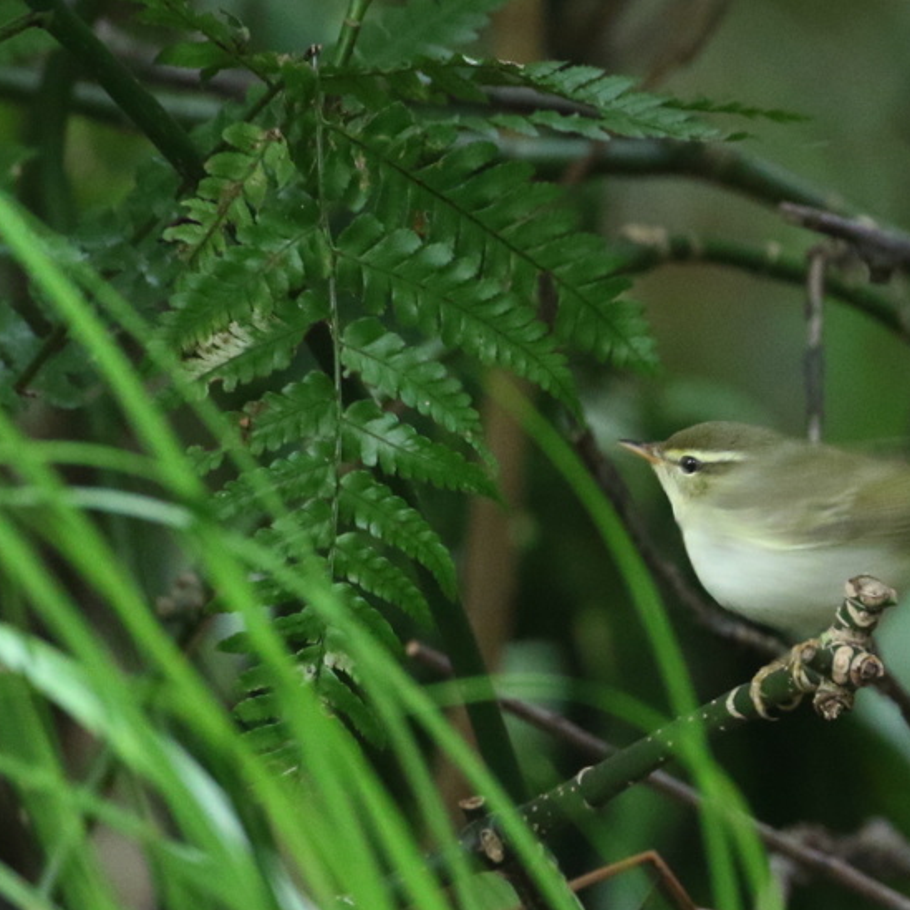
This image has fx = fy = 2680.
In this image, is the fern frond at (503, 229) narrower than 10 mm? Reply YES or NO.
NO
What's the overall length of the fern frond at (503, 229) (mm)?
85 mm
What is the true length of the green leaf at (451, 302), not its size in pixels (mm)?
62 mm
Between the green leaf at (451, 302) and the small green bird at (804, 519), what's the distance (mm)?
190 mm
